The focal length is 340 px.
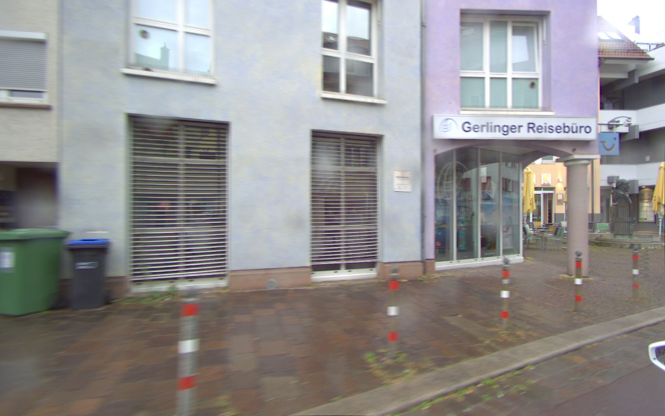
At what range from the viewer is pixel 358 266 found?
702 centimetres

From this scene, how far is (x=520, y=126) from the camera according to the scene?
7.42 metres

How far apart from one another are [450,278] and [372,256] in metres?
2.51

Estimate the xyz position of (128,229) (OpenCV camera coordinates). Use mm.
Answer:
(-3394, 296, 5596)

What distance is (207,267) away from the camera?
6.51 meters

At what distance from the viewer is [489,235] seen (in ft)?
36.4

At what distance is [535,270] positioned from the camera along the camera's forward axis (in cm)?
800

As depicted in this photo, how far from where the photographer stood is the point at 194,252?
237 inches

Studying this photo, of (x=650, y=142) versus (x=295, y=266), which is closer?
(x=295, y=266)

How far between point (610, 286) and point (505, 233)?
3.36 m

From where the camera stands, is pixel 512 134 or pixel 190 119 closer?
pixel 190 119

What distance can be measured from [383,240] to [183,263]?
12.3 ft

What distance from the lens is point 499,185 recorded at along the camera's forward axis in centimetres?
938

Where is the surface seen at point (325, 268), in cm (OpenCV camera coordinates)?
(-19, 110, 678)

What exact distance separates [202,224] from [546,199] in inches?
948

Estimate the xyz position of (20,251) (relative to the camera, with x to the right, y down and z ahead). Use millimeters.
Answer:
(-3994, 497, 4335)

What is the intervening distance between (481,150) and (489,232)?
2792mm

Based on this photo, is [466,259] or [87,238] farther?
[466,259]

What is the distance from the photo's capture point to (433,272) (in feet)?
24.3

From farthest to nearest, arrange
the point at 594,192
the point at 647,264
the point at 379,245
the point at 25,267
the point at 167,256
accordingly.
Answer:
the point at 594,192, the point at 647,264, the point at 379,245, the point at 167,256, the point at 25,267

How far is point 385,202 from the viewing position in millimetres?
6915

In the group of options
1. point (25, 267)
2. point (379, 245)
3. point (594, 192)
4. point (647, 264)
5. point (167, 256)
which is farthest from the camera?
point (594, 192)

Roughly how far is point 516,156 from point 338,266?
6507 millimetres
